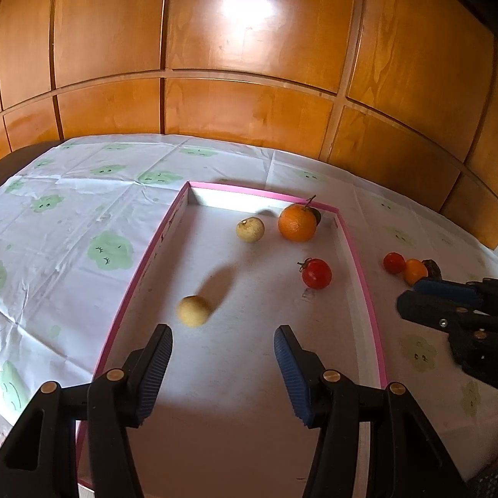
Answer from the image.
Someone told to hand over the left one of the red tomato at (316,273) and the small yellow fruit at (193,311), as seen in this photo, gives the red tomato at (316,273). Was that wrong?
Yes.
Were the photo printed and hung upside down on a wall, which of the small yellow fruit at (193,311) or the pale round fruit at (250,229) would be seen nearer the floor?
The pale round fruit.
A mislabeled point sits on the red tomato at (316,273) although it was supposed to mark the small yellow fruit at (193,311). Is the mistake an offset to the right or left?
Right.
